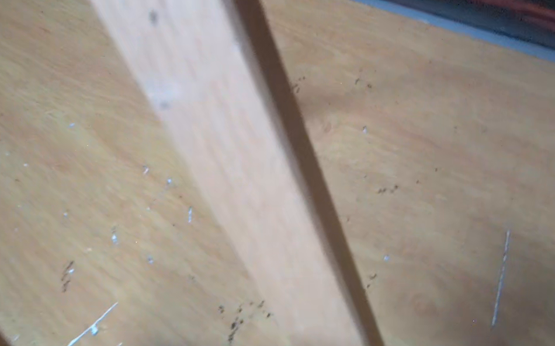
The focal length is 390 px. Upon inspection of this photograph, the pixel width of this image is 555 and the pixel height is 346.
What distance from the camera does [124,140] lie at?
1.021 ft

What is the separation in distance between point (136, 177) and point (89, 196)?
1.37 inches

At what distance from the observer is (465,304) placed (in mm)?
184

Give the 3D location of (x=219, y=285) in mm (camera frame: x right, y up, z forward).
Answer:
(-32, -61, 226)

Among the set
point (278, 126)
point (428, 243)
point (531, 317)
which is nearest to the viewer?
point (278, 126)

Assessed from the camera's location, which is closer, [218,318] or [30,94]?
[218,318]

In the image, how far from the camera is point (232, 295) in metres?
0.220

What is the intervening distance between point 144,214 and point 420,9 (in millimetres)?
249

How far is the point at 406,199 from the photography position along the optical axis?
224 mm

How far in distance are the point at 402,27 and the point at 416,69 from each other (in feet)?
0.146

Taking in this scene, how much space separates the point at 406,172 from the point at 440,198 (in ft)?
0.086

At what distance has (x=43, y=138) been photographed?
33.7cm

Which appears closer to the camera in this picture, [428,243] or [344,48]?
[428,243]

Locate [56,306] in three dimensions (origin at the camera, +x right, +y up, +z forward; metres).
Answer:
(-0.132, -0.077, 0.249)

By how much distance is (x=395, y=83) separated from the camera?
275 mm

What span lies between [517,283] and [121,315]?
0.718ft

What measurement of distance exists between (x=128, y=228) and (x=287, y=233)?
21.6cm

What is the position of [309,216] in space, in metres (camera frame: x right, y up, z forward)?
(0.006, -0.008, 0.071)

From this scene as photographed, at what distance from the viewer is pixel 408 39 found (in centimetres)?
29.4

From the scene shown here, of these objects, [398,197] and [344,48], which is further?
[344,48]

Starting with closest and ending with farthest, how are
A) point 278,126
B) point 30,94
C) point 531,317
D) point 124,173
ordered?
point 278,126
point 531,317
point 124,173
point 30,94

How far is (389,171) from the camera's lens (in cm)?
23.7

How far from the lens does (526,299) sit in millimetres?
177
